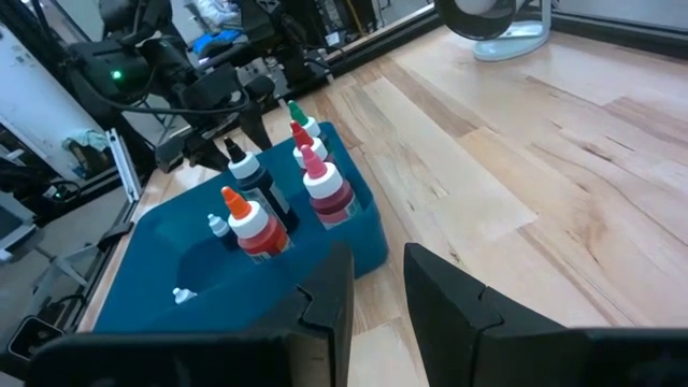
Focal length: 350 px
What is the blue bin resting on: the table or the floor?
Table
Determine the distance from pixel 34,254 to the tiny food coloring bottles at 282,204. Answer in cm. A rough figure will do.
approximately 263 cm
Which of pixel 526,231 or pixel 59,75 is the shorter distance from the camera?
pixel 526,231
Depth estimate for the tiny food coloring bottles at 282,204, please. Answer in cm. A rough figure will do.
approximately 36 cm
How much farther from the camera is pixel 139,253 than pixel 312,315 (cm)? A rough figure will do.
approximately 30 cm
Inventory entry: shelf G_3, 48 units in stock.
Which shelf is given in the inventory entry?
The entry gives shelf G_3.
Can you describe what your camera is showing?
A blue bin holding small bottles with colourful tips sits on a light wooden surface, with my dark gripper fingers in front and another black robot arm behind it.
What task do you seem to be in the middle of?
I seem to be handling or sorting small bottles in a bin.
